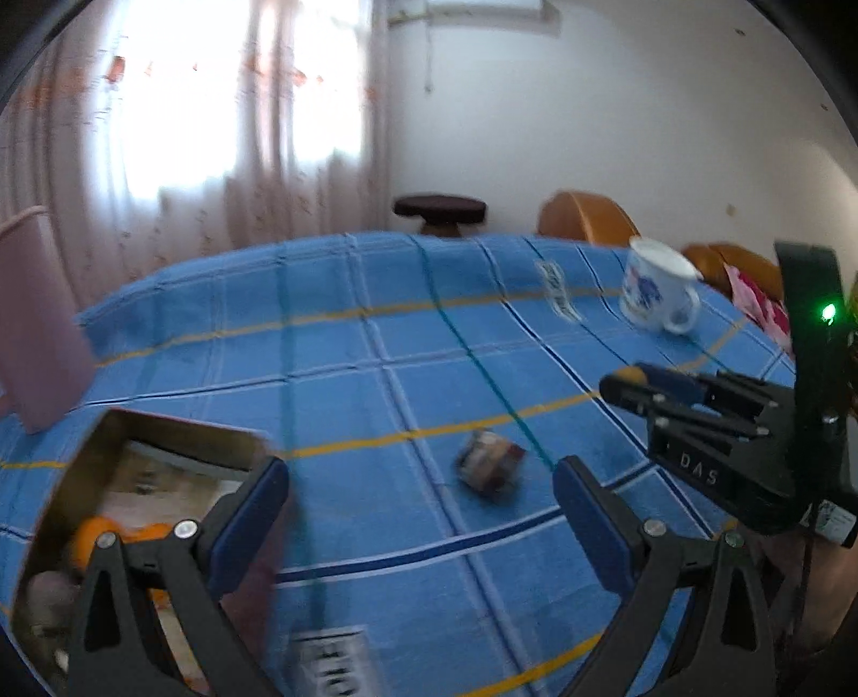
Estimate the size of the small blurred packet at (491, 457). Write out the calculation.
True size ≈ 3.5 cm
Opposite edges: (472, 491), (504, 436)
Size in the image = sqrt((504 - 472)^2 + (491 - 436)^2) = 64 px
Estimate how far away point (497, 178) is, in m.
2.041
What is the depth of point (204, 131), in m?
0.736
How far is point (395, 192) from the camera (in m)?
2.254
